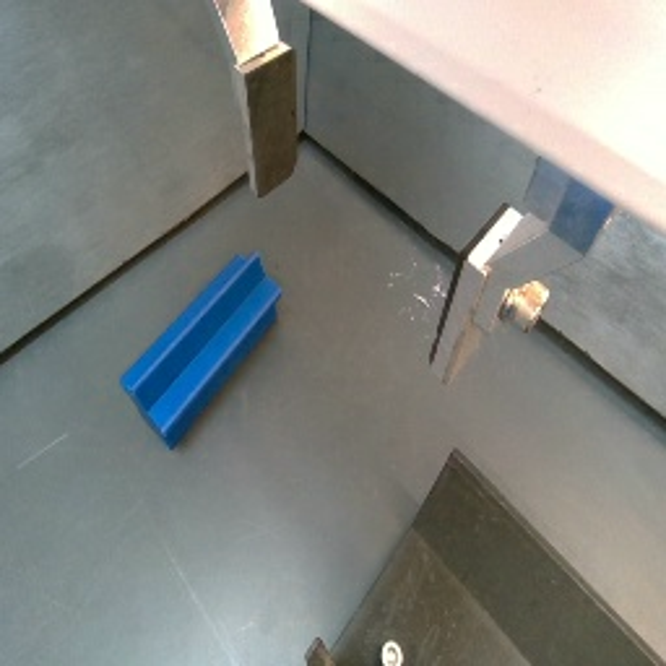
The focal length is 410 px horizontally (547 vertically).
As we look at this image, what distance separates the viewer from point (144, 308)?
301mm

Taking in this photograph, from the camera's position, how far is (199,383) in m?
0.239

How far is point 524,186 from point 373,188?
0.403ft

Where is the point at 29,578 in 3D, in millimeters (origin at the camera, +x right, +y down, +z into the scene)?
(-158, 97, 216)

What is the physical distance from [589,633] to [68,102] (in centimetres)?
38.9

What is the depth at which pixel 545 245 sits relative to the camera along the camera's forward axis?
0.310ft

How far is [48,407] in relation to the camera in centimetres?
26.3

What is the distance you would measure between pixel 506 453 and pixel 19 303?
1.082ft

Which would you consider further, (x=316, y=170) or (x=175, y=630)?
(x=316, y=170)

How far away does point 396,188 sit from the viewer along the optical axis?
34.0 cm

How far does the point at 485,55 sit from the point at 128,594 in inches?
9.37

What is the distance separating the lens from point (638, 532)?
0.741 ft

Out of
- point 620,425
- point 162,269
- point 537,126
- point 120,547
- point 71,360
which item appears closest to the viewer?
point 537,126

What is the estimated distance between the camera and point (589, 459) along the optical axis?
9.68 inches

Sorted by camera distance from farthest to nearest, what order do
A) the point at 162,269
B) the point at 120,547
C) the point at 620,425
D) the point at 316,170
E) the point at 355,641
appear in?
the point at 316,170 > the point at 162,269 > the point at 620,425 > the point at 120,547 > the point at 355,641

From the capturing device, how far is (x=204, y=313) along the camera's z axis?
247mm

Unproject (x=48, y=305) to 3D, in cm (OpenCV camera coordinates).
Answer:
(-19.6, -1.6, 28.6)

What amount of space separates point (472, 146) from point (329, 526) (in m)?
0.232

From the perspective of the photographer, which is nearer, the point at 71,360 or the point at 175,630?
the point at 175,630

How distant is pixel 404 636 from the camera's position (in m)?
0.197

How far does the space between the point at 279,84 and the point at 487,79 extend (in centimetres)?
7.8

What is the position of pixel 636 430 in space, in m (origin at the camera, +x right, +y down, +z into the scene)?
(0.196, 0.045, 0.255)

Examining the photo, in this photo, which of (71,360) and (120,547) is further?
(71,360)
